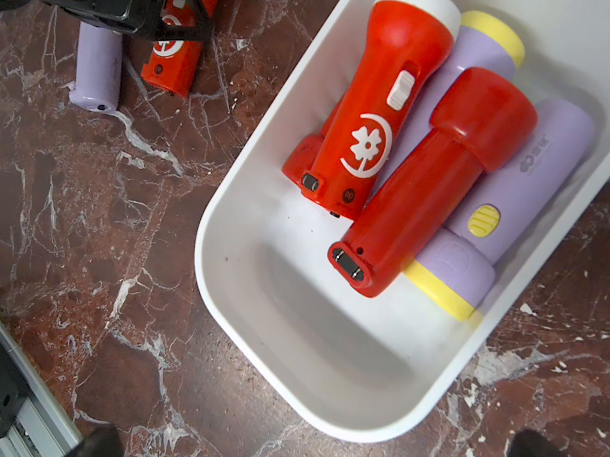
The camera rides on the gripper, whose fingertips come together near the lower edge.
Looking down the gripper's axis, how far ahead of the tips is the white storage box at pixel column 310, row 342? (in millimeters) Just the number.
142
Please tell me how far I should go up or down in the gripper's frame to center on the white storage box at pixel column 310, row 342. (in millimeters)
99 down
